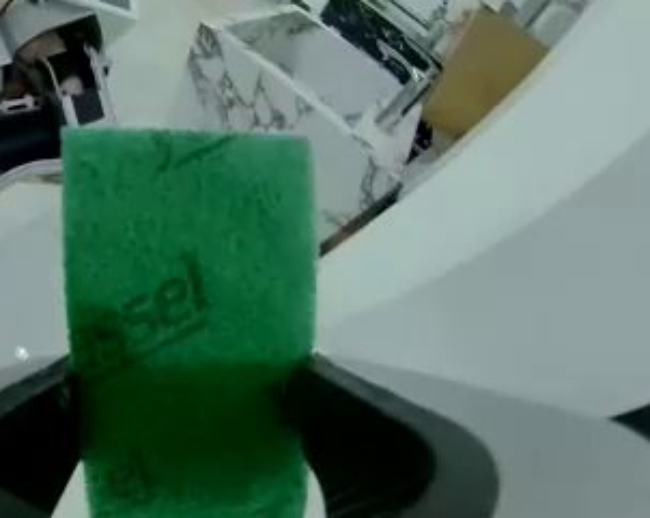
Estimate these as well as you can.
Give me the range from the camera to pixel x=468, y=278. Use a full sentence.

The distance from the camera to pixel x=468, y=278 is 0.263 meters.

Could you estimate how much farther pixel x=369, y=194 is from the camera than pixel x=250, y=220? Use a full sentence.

Taking pixel x=250, y=220 as the reference, pixel x=369, y=194 is farther away by 0.513 meters.

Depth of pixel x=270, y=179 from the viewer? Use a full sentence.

The depth of pixel x=270, y=179 is 0.086 meters.

